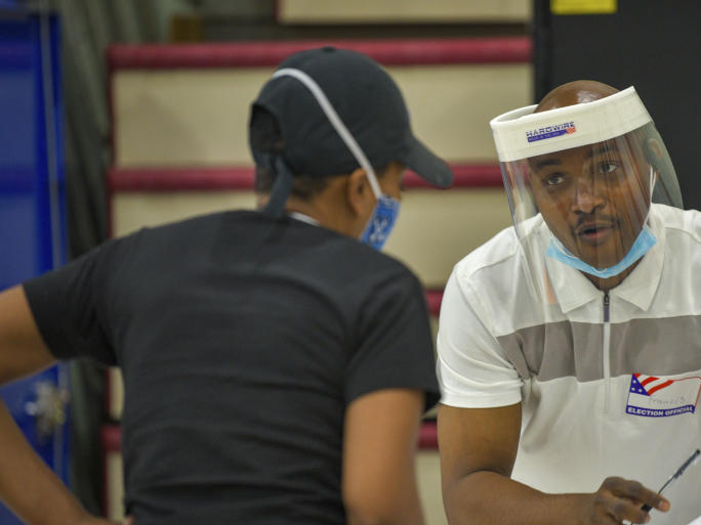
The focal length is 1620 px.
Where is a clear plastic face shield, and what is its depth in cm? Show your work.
Pixel: (585, 180)
Endpoints: (534, 106), (636, 260)
Span in the image = √((636 − 534)² + (260 − 106)²) = 185 px
True span ≈ 23.1 cm
Distance = focal length × true span / span in the image = 1620 × 23.1 / 185 = 202.3 cm
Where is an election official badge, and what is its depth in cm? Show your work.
Pixel: (662, 395)
Endpoints: (625, 400), (699, 392)
Span in the image = √((699 − 625)² + (400 − 392)²) = 74 px
True span ≈ 9.5 cm
Distance = focal length × true span / span in the image = 1620 × 9.5 / 74 = 208.0 cm
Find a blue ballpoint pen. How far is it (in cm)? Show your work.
Pixel: (675, 475)
Endpoints: (643, 510), (699, 449)
Span in the image = √((699 − 643)² + (510 − 449)²) = 83 px
True span ≈ 10.7 cm
Distance = focal length × true span / span in the image = 1620 × 10.7 / 83 = 208.8 cm
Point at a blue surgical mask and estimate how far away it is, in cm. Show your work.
Pixel: (610, 270)
Endpoints: (547, 256), (655, 245)
Span in the image = √((655 − 547)² + (256 − 245)²) = 109 px
True span ≈ 13.8 cm
Distance = focal length × true span / span in the image = 1620 × 13.8 / 109 = 205.1 cm
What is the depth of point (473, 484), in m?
2.080
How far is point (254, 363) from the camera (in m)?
1.644
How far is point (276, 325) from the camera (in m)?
1.644
